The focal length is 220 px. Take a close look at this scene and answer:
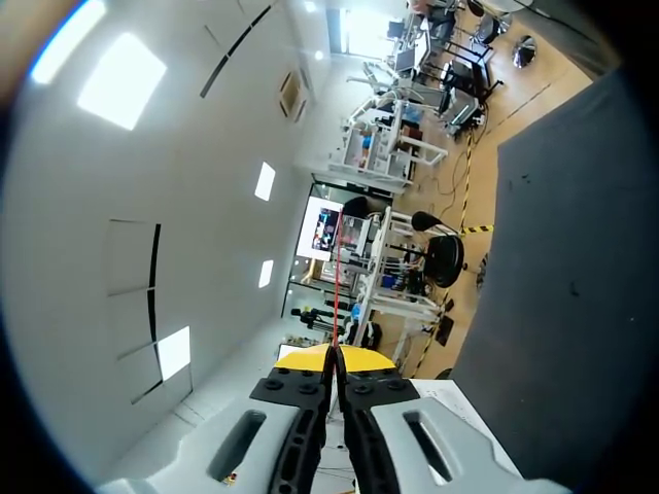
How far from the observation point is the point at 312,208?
2.126 metres

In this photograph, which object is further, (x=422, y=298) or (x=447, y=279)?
(x=422, y=298)

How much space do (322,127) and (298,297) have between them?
14.315 feet

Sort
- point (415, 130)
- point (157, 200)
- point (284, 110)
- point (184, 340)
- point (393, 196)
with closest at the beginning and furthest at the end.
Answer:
point (157, 200) → point (184, 340) → point (284, 110) → point (415, 130) → point (393, 196)

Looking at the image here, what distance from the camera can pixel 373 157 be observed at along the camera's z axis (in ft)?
13.691

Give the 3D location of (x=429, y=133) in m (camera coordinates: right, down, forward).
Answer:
(1.674, -2.099, 3.160)

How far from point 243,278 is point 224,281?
60.3cm

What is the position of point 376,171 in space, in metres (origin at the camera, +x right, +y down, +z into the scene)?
(0.835, -1.635, 4.136)

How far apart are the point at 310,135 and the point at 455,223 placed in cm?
381.2

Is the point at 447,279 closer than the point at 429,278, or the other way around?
the point at 447,279

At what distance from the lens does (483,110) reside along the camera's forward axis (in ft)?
4.599

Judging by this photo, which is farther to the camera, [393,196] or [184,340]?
[393,196]

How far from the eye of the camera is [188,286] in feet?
6.946

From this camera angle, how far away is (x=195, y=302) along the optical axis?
2.289 metres

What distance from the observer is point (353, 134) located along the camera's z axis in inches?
167.06

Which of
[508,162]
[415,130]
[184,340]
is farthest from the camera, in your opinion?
[415,130]

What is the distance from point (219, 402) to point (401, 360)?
2614 mm

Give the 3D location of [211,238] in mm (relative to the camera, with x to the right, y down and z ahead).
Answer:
(-1550, -174, 2413)

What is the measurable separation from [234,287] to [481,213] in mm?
3546

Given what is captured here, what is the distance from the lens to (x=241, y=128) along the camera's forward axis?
2228 mm

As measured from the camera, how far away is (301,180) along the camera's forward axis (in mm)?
5134

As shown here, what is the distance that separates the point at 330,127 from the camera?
428.7cm

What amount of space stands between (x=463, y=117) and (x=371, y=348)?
3808 mm
